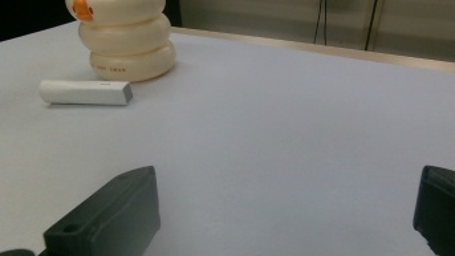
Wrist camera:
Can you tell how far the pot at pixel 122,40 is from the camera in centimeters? ~30.6 cm
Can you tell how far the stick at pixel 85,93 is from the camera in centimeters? ~29.0 cm
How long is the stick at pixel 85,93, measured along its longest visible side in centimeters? ~9.1 cm
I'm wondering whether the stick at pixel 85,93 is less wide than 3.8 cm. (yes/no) Yes
